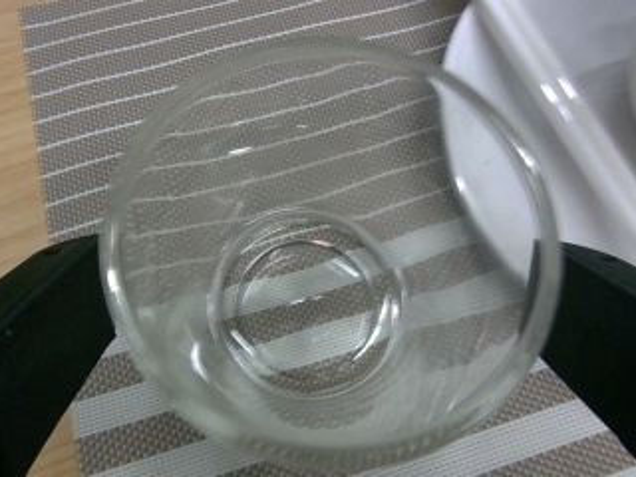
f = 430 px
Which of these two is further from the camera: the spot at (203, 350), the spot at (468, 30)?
The spot at (468, 30)
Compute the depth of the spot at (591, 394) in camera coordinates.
83 mm
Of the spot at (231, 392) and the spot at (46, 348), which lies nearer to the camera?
The spot at (46, 348)
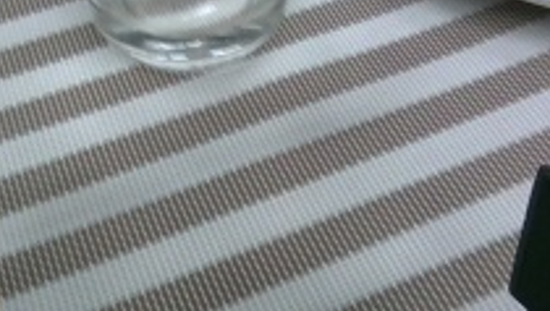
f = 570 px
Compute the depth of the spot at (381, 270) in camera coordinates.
150 mm
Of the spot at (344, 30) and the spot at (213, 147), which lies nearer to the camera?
The spot at (213, 147)
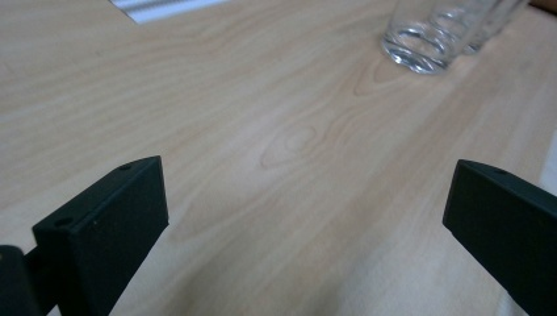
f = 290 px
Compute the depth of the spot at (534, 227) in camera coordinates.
64 mm
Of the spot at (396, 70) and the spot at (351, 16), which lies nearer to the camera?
The spot at (396, 70)
